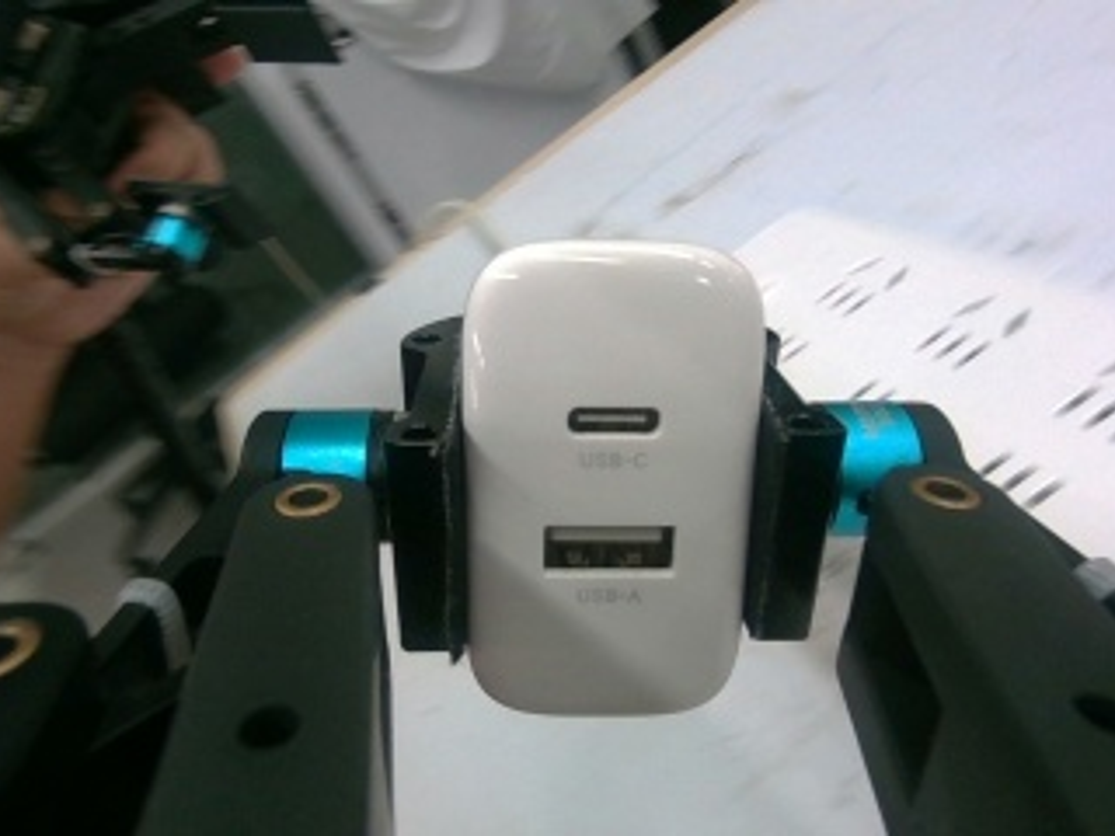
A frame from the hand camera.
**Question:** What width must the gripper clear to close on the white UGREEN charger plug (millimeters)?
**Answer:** 34 millimeters

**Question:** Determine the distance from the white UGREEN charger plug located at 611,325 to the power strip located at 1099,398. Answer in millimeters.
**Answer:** 142 millimeters

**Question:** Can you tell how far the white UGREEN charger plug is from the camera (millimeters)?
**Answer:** 87 millimeters

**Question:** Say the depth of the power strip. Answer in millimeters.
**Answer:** 167 millimeters

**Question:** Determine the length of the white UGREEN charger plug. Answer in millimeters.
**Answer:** 58 millimeters

